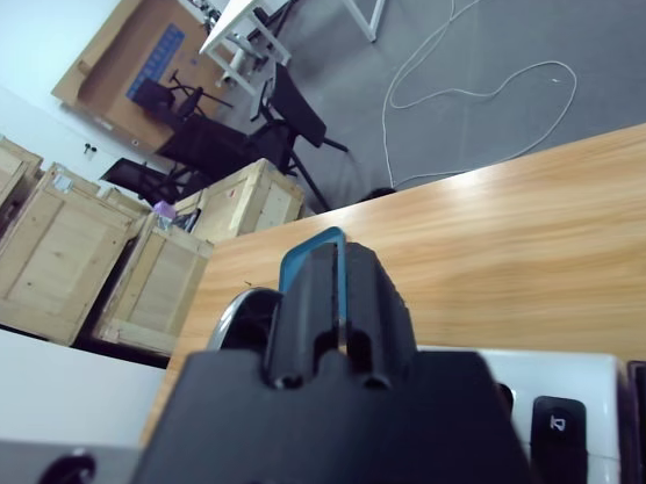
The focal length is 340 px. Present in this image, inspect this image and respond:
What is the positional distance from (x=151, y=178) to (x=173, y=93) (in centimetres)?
240.1

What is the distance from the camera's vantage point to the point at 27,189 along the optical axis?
933 mm

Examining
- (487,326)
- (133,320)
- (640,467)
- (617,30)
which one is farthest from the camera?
(617,30)

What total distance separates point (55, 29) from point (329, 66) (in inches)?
106.89

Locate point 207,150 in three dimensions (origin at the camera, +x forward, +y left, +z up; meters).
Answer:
(1.724, 0.556, 0.439)

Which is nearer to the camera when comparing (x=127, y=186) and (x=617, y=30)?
(x=617, y=30)

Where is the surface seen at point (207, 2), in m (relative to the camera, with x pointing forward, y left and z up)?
(4.003, 1.259, 2.606)

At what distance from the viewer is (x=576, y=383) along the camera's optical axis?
0.480ft

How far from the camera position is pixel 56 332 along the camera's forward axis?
89.3 cm

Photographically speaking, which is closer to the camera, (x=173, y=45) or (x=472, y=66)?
(x=472, y=66)

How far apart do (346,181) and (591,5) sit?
1.327 metres

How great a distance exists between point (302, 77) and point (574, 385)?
344.9 centimetres

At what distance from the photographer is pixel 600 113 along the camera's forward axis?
120.8 centimetres

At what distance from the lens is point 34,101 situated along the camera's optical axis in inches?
129.84

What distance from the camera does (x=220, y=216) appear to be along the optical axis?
1485 mm

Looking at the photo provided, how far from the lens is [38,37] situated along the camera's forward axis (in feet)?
10.990

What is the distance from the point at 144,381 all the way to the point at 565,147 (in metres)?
1.012

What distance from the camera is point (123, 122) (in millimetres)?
3812

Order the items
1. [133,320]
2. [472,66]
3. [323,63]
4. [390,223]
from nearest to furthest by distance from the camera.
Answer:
1. [390,223]
2. [133,320]
3. [472,66]
4. [323,63]

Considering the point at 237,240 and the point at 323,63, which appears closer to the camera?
the point at 237,240

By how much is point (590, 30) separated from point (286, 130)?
1352 mm

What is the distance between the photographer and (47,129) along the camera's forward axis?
3356 mm

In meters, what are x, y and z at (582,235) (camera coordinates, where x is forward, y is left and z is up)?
(0.375, -0.288, 0.008)
